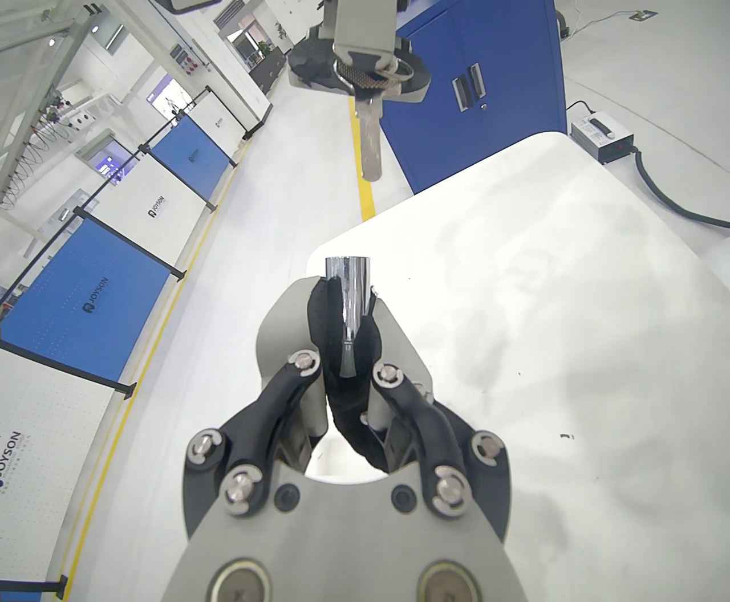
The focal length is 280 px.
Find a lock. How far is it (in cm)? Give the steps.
Pixel: (348, 308)
Edges: (347, 256), (352, 375)
Size in pixels = √((352 − 347)² + (375 − 256)²) = 119 px
Actual size ≈ 4.9 cm
Distance from the camera = focal length × actual size / size in pixels = 280 × 4.9 / 119 = 11.5 cm
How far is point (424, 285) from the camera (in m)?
0.475
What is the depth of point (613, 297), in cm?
30.9
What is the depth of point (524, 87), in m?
0.871
